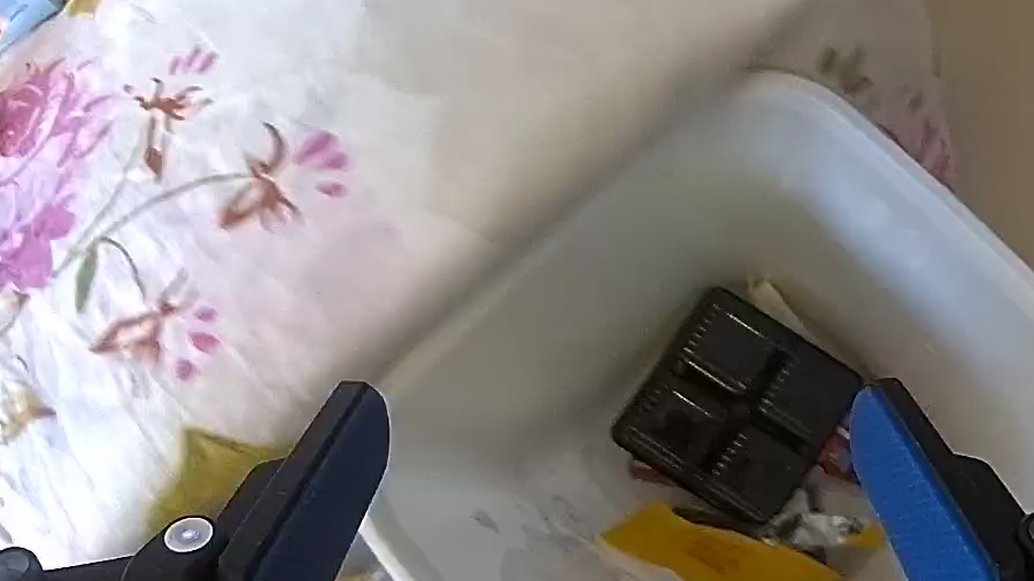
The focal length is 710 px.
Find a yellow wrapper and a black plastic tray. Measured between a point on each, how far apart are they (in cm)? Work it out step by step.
Yellow wrapper: at (722, 562), depth ≈ 38.1 cm
Black plastic tray: at (733, 418), depth ≈ 38.1 cm
Difference across the image ≈ 9.3 cm
Depth difference = 38.1 - 38.1 = 0.0 cm
Straight-line distance = sqrt(difference across the image^2 + depth difference^2) = sqrt(9.3^2 + 0.0^2) = 9.3 cm
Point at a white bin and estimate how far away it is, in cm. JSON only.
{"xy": [1020, 315], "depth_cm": 20.6}
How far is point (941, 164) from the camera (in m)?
0.378
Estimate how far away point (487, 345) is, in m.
0.239
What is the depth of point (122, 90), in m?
0.238
